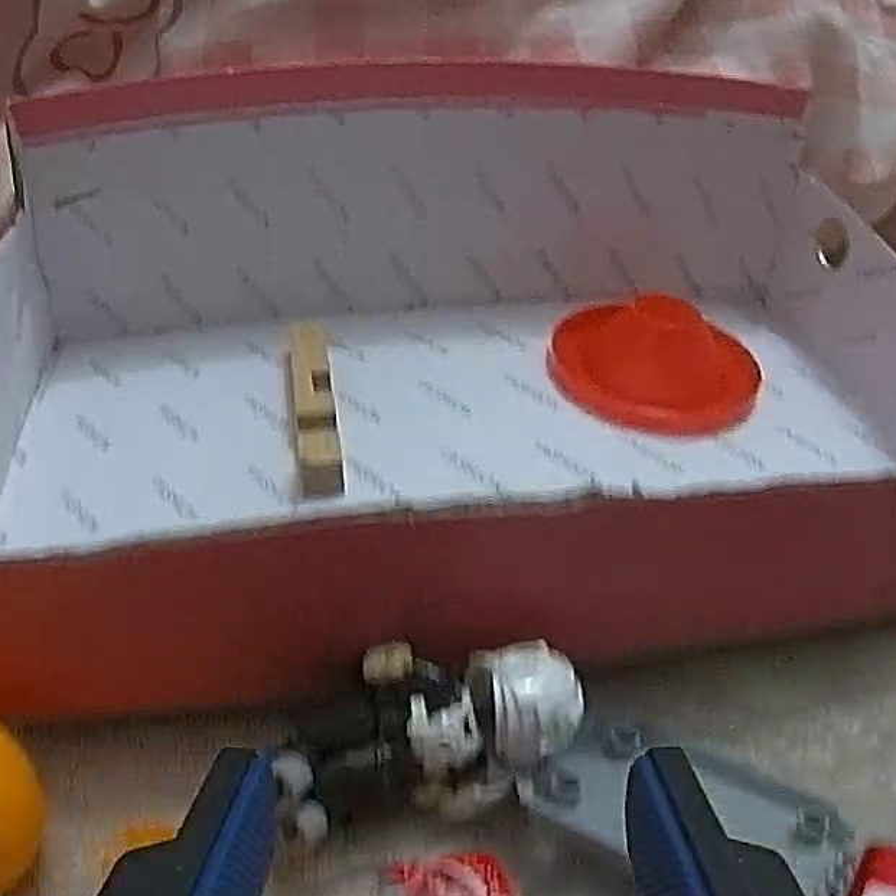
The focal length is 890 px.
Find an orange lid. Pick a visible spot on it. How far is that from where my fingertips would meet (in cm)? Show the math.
Where the fingertips would meet: pixel (444, 769), depth ≈ 13.1 cm
Orange lid: pixel (652, 367), depth ≈ 26.4 cm
Ahead = object depth - fingertip depth = 26.4 - 13.1 = 13.3 cm
Right of the fingertips ≈ 6.4 cm
Down from the fingertips ≈ -8.8 cm
Total distance = sqrt(ahead^2 + right^2 + down^2) = sqrt(13.3^2 + 6.4^2 + (-8.8)^2) = 17.2 cm
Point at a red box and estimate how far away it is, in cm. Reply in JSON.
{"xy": [458, 612], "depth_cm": 17.3}
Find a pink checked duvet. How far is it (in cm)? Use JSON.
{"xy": [284, 6], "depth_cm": 25.0}
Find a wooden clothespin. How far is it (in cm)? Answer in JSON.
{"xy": [313, 424], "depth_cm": 24.2}
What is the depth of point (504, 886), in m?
0.140
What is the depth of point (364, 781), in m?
0.162
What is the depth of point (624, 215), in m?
0.297
